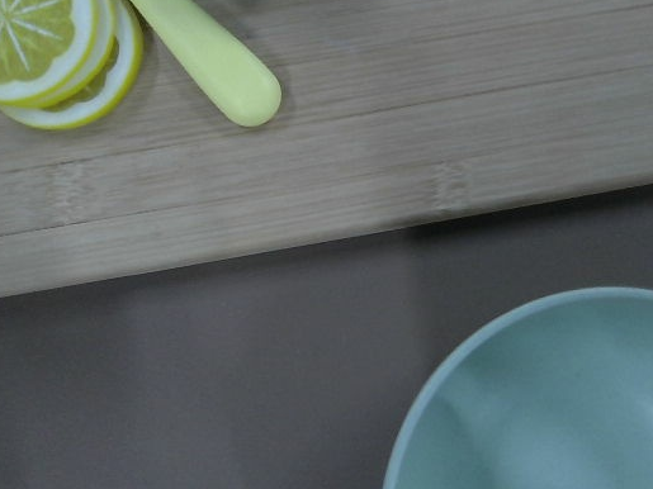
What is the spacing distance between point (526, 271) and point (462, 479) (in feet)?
0.26

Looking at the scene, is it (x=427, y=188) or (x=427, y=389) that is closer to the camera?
(x=427, y=389)

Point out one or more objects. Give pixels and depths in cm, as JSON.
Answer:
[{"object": "pale wooden cutting board", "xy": [433, 113], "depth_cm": 21.1}]

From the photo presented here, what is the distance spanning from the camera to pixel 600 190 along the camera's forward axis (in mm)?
214

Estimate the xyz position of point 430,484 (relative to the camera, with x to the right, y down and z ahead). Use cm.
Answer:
(3.3, 7.7, 19.1)

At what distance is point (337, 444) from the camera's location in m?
0.22

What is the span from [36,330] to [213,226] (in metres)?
0.08

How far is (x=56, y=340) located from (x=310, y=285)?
0.319ft

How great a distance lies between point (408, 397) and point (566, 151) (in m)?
0.11

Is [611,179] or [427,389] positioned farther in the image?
[611,179]

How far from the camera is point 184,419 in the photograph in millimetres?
220

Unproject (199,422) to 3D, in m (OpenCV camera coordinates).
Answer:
(-0.047, 0.066, 0.220)

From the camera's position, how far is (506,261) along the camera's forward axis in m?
0.22

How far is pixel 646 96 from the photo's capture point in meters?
0.21

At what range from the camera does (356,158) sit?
0.21m

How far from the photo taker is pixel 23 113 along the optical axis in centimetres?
20.3

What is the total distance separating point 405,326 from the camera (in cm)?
22.2
